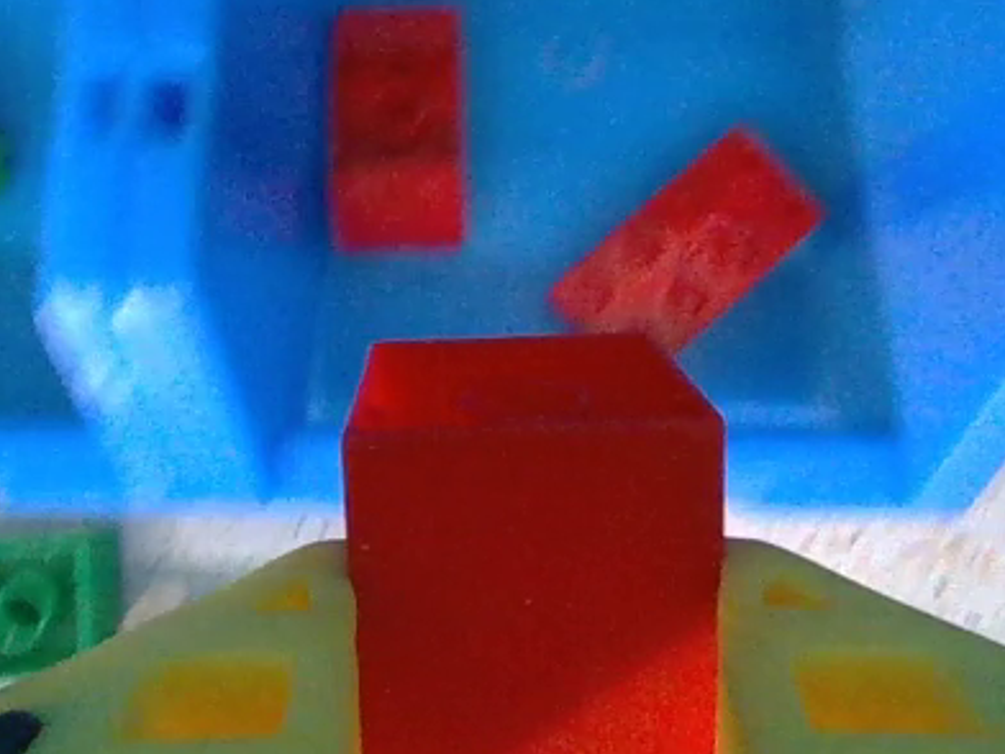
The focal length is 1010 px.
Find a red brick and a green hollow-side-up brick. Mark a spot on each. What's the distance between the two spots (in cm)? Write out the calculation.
Red brick: pixel (662, 278), depth ≈ 24.2 cm
Green hollow-side-up brick: pixel (6, 606), depth ≈ 22.5 cm
Offset across the image ≈ 16.8 cm
Depth offset = 24.2 - 22.5 = 1.7 cm
Total distance = sqrt(offset across the image^2 + depth offset^2) = sqrt(16.8^2 + 1.7^2) = 16.9 cm
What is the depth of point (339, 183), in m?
0.24
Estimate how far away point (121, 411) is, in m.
0.17
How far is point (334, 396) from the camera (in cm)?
25.0
